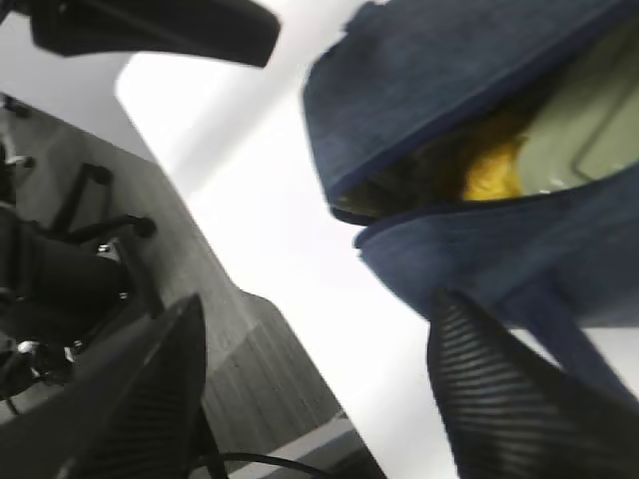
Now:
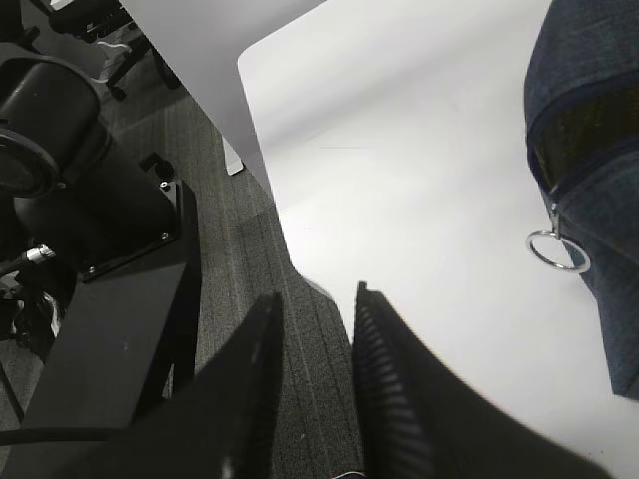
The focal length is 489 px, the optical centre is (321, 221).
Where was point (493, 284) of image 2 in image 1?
hidden
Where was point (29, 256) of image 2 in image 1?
[21, 350]
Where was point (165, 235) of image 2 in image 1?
[123, 294]
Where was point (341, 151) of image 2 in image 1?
[242, 164]
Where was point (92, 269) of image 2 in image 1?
[78, 342]
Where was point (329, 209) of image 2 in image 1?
[248, 223]
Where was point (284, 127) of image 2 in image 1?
[188, 150]
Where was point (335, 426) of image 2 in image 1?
hidden
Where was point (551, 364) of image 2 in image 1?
hidden
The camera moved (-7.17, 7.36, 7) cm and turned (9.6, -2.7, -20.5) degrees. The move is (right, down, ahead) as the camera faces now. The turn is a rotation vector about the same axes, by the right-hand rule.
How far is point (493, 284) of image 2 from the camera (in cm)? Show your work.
Same point in image 1: hidden, so can't triangulate
Estimated depth ≈ 32.0 cm
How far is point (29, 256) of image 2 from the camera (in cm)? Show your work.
Same point in image 1: (21, 350)
Lens distortion: small
Without the rotation = (21, 350) rotated by (-9.6, 2.7, 20.5) degrees = (0, 322)
Disparity in y = 322 - 256 = 66 px
Pixels from centre = 322 - 221 = 101 px
Depth = (focal length × move down - pixels from centre × move ahead) / disparity = (489 × 7.36 - 101 × 7) / 66 = (3599.04 - 707) / 66 = 2892.04 / 66 = 43.8 cm
